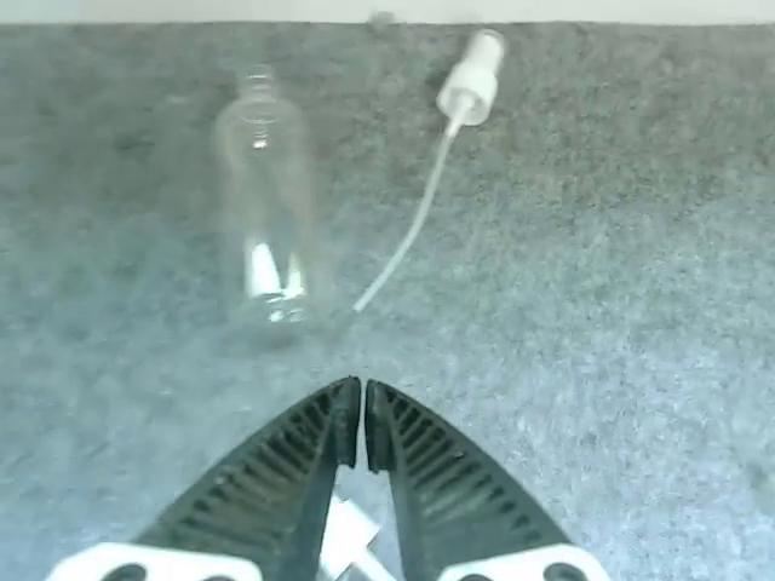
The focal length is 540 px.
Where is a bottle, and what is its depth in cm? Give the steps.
Location: (273, 265)
Edge pixels: (223, 203), (311, 199)
Size in the image = √((311 − 223)² + (203 − 199)²) = 88 px
Actual size ≈ 4.0 cm
Distance = focal length × actual size / size in the image = 540 × 4.0 / 88 = 24.5 cm
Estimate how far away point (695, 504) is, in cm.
21.2
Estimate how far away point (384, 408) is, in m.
0.115
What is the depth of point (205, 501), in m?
0.088
